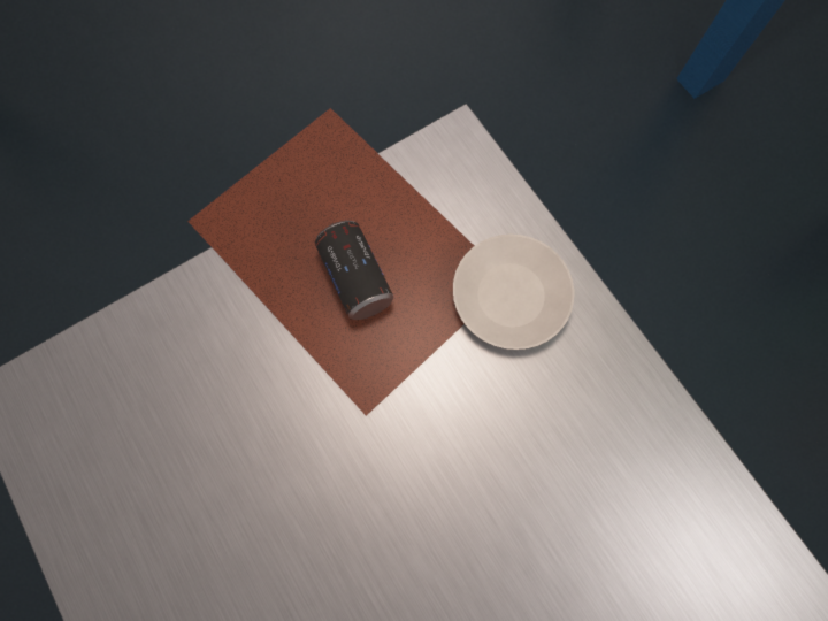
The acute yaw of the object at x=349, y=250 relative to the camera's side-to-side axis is 65°.
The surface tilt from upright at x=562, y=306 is 55°.
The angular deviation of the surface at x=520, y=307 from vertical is 90°.
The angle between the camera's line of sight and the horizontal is 74°.
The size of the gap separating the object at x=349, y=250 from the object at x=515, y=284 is 80 mm.
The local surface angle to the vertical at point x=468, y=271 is 55°.
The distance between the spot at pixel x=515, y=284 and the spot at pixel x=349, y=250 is 236 mm.
